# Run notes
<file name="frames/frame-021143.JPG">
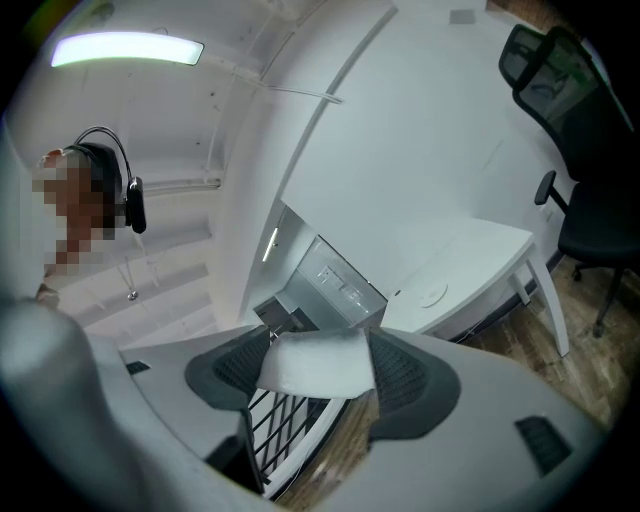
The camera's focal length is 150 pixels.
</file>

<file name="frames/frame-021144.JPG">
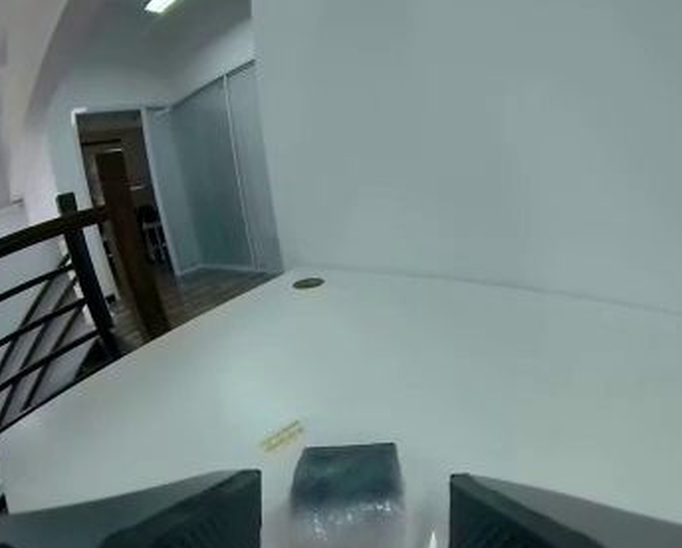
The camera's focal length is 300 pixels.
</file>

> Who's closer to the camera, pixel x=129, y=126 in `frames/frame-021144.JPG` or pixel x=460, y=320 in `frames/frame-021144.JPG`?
Comparing pixel x=129, y=126 in `frames/frame-021144.JPG` and pixel x=460, y=320 in `frames/frame-021144.JPG`, the smaller distance from the camera belongs to pixel x=460, y=320 in `frames/frame-021144.JPG`.
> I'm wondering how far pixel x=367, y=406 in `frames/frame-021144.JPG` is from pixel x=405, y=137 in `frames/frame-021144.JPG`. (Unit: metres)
The real-world distance between pixel x=405, y=137 in `frames/frame-021144.JPG` and pixel x=367, y=406 in `frames/frame-021144.JPG` is approximately 0.45 metres.
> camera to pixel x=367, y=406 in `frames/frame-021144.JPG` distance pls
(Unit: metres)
From the lens, pixel x=367, y=406 in `frames/frame-021144.JPG` is about 0.24 metres away.
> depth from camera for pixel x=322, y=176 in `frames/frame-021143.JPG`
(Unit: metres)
Pixel x=322, y=176 in `frames/frame-021143.JPG` has a depth from the camera of 1.21 metres.
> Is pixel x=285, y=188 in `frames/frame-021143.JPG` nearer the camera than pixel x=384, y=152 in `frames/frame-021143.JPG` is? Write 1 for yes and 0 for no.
0
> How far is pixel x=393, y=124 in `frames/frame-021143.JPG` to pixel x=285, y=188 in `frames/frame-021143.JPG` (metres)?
Pixel x=393, y=124 in `frames/frame-021143.JPG` and pixel x=285, y=188 in `frames/frame-021143.JPG` are 1.11 metres apart.
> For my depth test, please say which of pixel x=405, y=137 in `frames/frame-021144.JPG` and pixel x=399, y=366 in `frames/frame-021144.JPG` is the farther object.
Comparing how far pixel x=405, y=137 in `frames/frame-021144.JPG` and pixel x=399, y=366 in `frames/frame-021144.JPG` are from the camera, the farther is pixel x=405, y=137 in `frames/frame-021144.JPG`.
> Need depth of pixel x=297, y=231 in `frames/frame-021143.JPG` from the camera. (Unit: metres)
Seen from the camera, pixel x=297, y=231 in `frames/frame-021143.JPG` lies at a depth of 4.02 metres.
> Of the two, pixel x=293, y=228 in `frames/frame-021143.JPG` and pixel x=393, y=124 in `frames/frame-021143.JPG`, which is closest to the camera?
Between pixel x=293, y=228 in `frames/frame-021143.JPG` and pixel x=393, y=124 in `frames/frame-021143.JPG`, the one closer to the camera is pixel x=393, y=124 in `frames/frame-021143.JPG`.
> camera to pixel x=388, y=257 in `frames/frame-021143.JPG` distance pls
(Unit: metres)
The camera sees pixel x=388, y=257 in `frames/frame-021143.JPG` at a depth of 1.12 metres.
